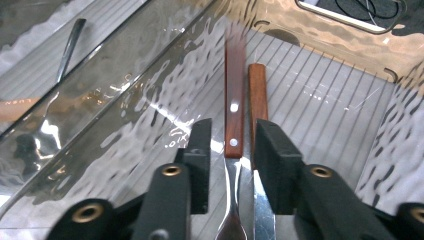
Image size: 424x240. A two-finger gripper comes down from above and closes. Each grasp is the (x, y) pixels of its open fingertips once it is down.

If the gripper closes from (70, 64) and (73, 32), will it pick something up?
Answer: No

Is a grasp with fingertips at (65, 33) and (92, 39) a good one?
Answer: Yes

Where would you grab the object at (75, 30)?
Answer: [[63, 40], [87, 43]]

